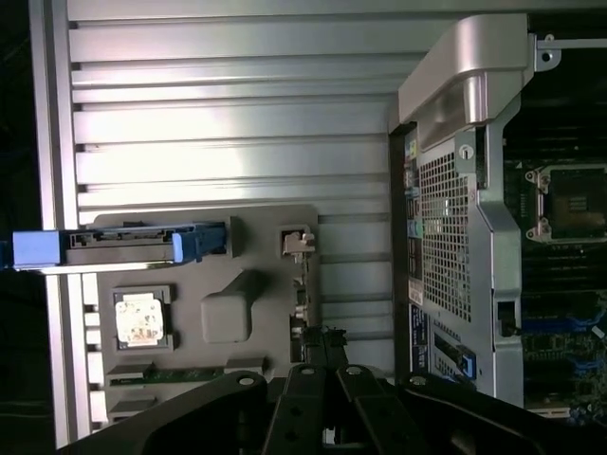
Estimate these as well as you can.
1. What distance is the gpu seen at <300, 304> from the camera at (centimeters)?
30.0 centimeters
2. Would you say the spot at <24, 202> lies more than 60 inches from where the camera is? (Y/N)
N
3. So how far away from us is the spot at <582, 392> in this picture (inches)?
14.3 inches
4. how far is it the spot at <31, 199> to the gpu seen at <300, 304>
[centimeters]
122.5 centimeters
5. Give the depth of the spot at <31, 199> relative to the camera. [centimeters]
116.4 centimeters
